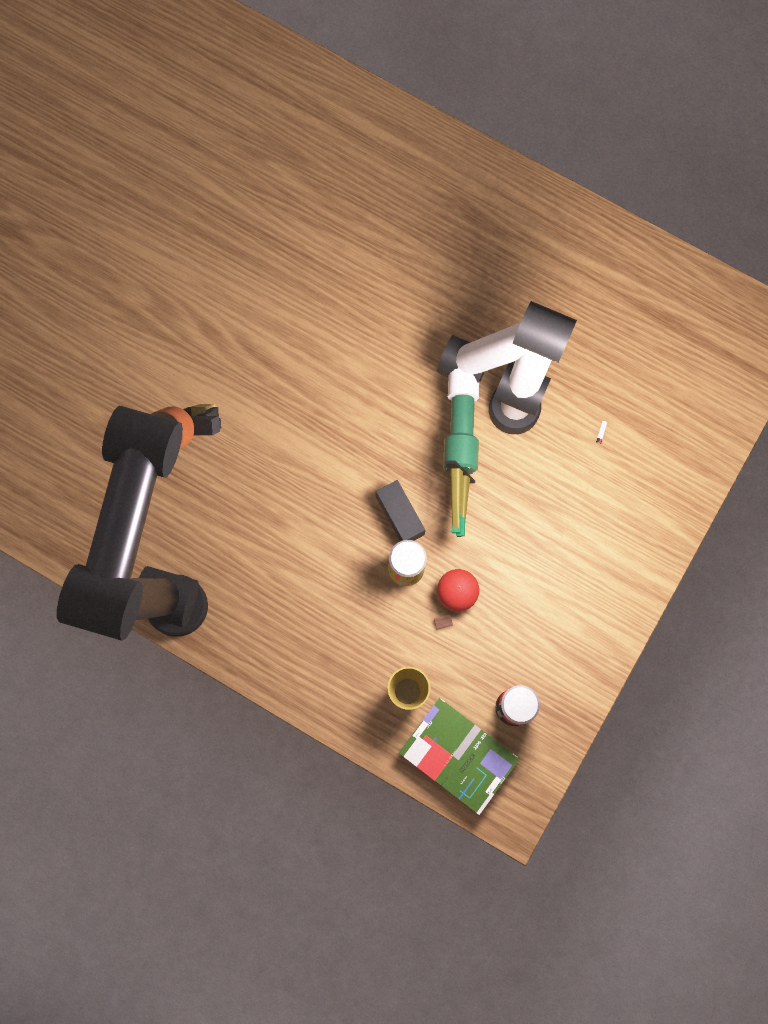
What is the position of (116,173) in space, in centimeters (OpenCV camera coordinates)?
(-52.7, -66.7, 244.5)

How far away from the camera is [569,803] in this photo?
9.420ft

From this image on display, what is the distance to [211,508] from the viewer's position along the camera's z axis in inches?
91.02

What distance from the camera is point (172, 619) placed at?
210.9cm

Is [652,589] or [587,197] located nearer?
[652,589]

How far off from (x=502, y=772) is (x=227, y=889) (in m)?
0.948

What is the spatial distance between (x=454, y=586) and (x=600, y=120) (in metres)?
1.583

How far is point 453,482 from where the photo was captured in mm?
2201

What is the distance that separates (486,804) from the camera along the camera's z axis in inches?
85.56

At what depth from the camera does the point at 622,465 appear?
2.332m

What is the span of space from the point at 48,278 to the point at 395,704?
1.063m

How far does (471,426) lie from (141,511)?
2.357ft

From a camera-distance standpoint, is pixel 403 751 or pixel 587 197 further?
pixel 587 197

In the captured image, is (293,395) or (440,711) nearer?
(440,711)

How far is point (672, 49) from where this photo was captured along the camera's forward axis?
3256mm

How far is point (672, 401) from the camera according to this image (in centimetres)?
235.7

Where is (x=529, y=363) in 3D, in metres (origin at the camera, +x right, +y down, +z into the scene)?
(0.240, -0.245, 2.051)
